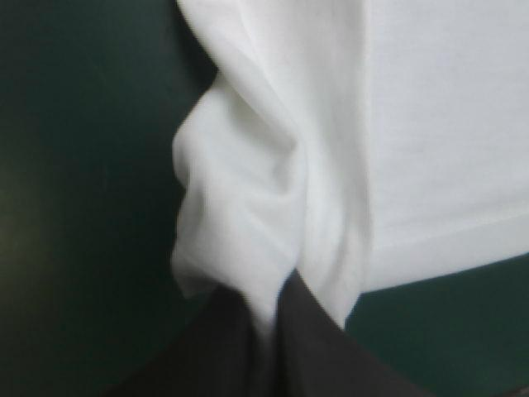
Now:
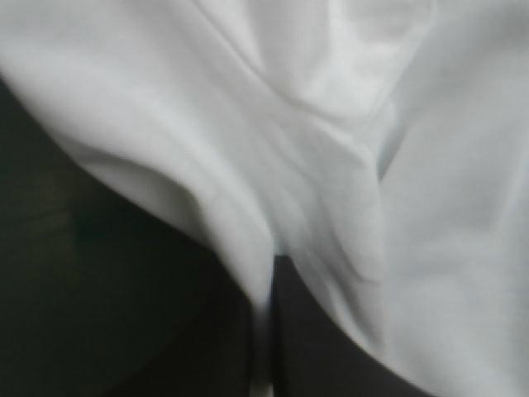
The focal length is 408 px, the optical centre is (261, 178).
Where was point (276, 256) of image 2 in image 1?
moved
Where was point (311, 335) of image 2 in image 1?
on the gripper
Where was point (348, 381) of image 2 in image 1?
on the gripper
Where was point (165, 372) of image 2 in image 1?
on the gripper
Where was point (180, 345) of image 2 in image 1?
on the gripper
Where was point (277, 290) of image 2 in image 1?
on the gripper
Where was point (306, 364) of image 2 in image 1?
on the gripper
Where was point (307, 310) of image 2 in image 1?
on the gripper
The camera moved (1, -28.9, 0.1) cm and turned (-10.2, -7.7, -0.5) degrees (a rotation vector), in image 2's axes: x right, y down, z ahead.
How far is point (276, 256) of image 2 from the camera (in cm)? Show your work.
Same point in image 1: it moved, so can't triangulate
Depth by eye ≈ 11.5 cm
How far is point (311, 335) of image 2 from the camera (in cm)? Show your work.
Same point in image 1: it moves with the camera, so can't triangulate
Depth by eye ≈ 7.7 cm
